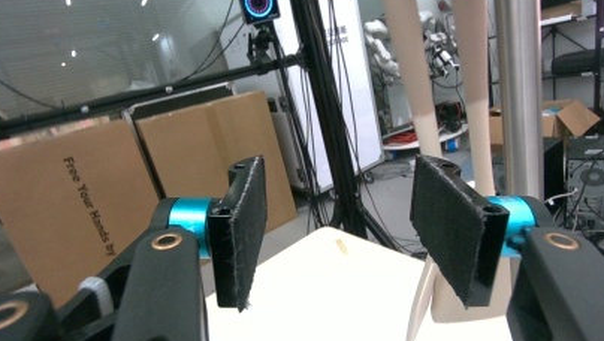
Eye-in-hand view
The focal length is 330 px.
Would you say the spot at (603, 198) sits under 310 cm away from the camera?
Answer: Yes
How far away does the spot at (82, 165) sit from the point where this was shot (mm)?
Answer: 1549
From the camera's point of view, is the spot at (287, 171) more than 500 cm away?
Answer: No
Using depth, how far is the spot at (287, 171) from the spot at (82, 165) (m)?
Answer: 1.179
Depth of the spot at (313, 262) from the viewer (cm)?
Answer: 55.5
